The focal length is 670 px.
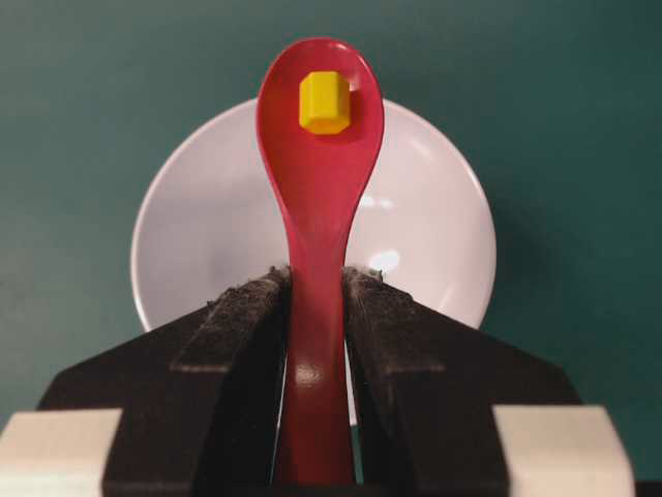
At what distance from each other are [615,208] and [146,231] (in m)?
0.246

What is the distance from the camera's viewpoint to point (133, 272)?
28.1 cm

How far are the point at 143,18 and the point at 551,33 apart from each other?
0.253 meters

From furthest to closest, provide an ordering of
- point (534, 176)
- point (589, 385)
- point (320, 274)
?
point (534, 176)
point (589, 385)
point (320, 274)

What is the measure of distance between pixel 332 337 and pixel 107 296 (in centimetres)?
22.5

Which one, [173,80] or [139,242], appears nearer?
[139,242]

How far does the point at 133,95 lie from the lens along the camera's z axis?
1.306 ft

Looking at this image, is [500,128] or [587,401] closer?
[587,401]

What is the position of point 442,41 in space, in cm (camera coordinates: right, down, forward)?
(7.0, -13.2, 40.8)

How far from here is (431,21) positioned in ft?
1.359

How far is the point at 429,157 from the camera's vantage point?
31.5cm

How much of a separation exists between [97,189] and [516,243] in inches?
9.08

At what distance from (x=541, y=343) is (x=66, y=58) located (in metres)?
0.322

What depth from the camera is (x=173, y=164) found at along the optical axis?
30.4 cm

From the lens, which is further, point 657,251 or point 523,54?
point 523,54

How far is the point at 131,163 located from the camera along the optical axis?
38.0 centimetres

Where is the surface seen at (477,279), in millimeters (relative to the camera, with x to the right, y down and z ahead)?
(63, 8, 284)

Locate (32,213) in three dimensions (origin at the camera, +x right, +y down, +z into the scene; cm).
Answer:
(-16.2, -2.5, 37.1)

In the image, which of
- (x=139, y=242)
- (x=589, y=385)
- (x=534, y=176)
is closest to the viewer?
(x=139, y=242)

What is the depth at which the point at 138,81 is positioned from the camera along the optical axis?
40.2 centimetres

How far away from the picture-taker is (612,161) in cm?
37.4

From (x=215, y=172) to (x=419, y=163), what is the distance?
97 mm

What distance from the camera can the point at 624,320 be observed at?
0.338 meters
